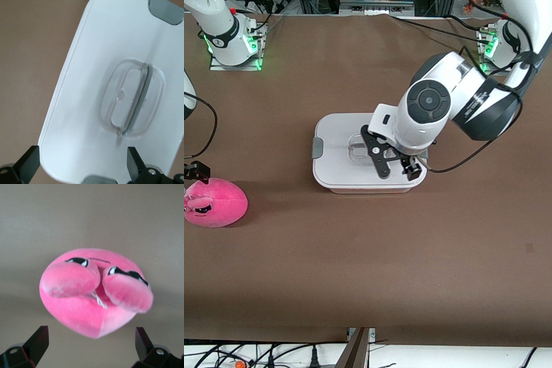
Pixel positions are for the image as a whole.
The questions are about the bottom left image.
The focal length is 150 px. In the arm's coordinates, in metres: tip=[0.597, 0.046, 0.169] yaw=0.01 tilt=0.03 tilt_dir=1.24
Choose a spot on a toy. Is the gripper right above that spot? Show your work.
Toy: pixel (94, 291)
Going straight down, the gripper lands at: (94, 322)
Offset right in the picture ≈ 0.002 m
Offset up in the picture ≈ 0.044 m
Picture right, in the arm's axes = (cos(yaw), sin(yaw)) = (cos(0.01), sin(0.01)) = (1.000, 0.010)
Picture up, in the arm's axes = (-sin(yaw), cos(yaw)) = (-0.010, 1.000)
Move = offset right · picture right + offset up · picture up = 0.002 · (1.000, 0.010) + 0.044 · (-0.010, 1.000) = (0.002, 0.044) m
Goal = tip + move = (0.597, 0.046) + (0.002, 0.044) = (0.599, 0.090) m
Distance to move = √(0.002² + 0.044²) = 0.044 m
Lined up (within 0.02 m)? 0.044 ≥ 0.02, so no
